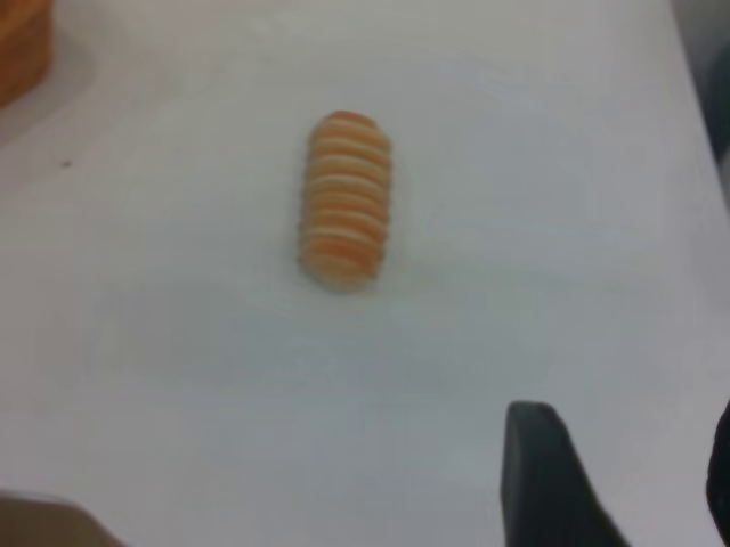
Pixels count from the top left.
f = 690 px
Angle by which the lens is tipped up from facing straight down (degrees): 31°
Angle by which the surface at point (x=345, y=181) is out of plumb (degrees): 86°
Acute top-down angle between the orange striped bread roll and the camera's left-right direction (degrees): 88°
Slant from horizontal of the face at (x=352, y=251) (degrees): 19°
